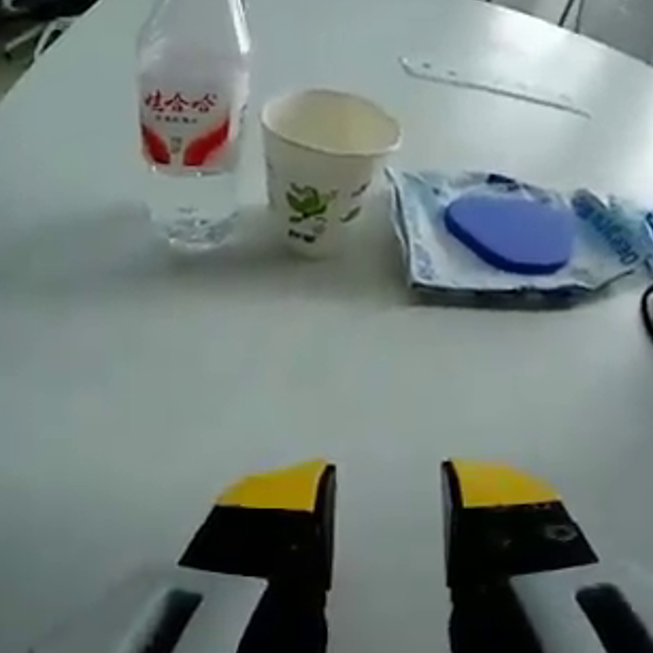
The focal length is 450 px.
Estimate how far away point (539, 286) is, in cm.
28.6
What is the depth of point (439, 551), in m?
0.168
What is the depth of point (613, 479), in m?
0.211
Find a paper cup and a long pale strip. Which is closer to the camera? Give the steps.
Paper cup: pixel (324, 166), depth ~ 21.1 cm
Long pale strip: pixel (494, 86), depth ~ 54.2 cm
Depths: 21.1 < 54.2
Closer: paper cup
